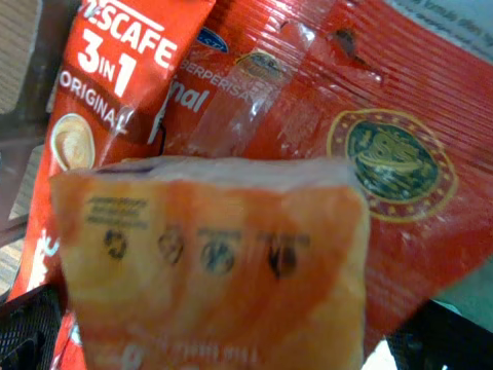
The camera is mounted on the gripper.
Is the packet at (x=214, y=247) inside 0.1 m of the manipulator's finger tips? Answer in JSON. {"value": true}
